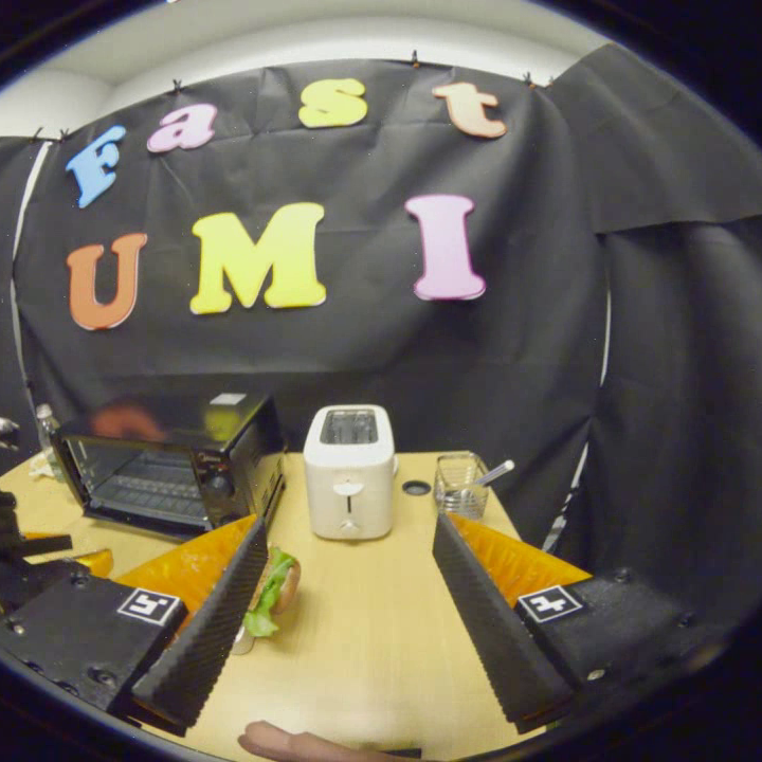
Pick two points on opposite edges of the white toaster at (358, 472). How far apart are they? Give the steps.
Real size ≈ 11.9 cm
Edges: (305, 472), (394, 472)
Apparent size = 394 - 305 = 89 px
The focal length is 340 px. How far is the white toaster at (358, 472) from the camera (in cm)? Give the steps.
Depth = focal length · real size / apparent size = 340 · 11.9 / 89 = 45.5 cm
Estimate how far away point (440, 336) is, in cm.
75.5
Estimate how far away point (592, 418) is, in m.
0.72
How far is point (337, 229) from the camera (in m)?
0.73
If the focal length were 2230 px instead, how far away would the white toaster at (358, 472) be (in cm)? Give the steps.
Depth = focal length · real size / apparent size = 2230 · 11.9 / 89 = 298.2 cm
